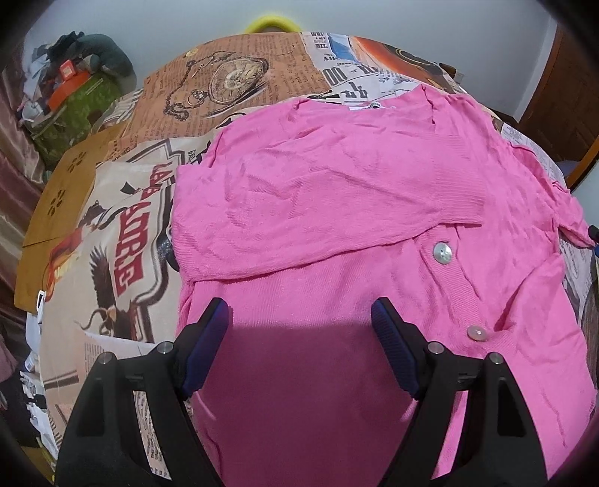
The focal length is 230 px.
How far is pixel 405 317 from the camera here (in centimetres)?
10.7

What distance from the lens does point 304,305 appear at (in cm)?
11.6

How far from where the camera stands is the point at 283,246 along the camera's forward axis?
132 millimetres

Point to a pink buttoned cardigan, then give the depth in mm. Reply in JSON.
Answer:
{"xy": [337, 209], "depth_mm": 140}

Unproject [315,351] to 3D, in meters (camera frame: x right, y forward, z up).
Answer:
(0.008, 0.103, -0.053)

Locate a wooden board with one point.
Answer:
[63,202]

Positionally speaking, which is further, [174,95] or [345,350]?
[174,95]

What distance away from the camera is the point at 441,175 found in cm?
13.8

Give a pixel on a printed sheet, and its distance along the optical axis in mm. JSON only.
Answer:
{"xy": [124, 239], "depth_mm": 163}

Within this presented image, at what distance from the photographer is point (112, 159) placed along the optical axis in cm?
28.7

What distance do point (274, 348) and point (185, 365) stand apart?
0.166 feet

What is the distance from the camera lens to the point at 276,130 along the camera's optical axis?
20.2cm

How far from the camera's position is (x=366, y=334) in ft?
0.345

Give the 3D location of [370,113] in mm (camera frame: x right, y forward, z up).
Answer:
(72, 202, 132)

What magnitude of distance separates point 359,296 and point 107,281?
20.2cm

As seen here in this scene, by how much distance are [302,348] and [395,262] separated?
6.9 centimetres

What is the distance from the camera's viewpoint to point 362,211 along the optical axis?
13.8 centimetres

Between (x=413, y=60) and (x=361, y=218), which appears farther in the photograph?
(x=413, y=60)

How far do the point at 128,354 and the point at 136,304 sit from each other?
41mm

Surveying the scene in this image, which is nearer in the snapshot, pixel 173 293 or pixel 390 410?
pixel 390 410
